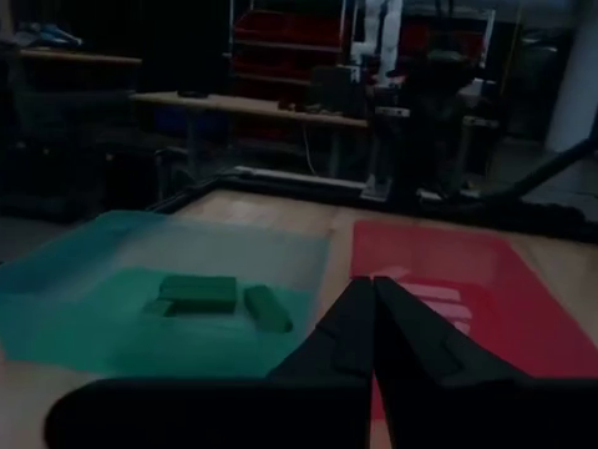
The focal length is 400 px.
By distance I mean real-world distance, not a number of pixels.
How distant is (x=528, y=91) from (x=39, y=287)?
4.905 metres

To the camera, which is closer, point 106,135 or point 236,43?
point 106,135

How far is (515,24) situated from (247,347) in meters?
4.862

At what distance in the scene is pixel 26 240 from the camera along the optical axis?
99.04 inches

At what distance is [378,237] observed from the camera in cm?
49.7

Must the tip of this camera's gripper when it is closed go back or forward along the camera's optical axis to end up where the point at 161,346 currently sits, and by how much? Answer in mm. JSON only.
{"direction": "forward", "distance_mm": 201}

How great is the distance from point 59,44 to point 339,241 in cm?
393.4

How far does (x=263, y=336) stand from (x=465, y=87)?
1.470ft

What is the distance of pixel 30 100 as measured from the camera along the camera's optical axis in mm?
3147

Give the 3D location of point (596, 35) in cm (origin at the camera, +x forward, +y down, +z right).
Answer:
(383.5, -193.7, 303.9)

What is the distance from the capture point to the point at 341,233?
64.2cm

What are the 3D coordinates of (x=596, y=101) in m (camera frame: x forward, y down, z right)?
(3.968, -1.304, 3.147)

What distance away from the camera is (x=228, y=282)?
445 millimetres

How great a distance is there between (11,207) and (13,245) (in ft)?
1.557

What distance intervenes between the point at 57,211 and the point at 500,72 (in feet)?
13.793

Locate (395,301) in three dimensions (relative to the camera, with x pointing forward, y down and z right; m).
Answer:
(0.087, 0.017, 0.021)

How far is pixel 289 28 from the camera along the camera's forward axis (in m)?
4.152

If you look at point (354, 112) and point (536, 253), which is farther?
point (354, 112)

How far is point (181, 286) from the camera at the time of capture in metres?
0.435

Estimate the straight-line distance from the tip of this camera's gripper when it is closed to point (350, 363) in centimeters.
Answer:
4.9

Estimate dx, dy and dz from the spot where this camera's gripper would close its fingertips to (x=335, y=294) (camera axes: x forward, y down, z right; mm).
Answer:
(362, 62, 23)

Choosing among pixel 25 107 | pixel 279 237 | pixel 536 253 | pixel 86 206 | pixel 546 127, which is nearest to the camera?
pixel 279 237

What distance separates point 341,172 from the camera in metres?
3.239

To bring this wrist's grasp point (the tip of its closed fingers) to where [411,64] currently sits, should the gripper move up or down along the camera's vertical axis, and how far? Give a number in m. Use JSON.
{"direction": "up", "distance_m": 0.270}

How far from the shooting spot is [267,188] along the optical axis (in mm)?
810

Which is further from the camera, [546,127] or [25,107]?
[546,127]

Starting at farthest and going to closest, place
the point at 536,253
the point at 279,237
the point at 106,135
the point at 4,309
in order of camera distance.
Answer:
the point at 106,135 > the point at 536,253 > the point at 279,237 > the point at 4,309
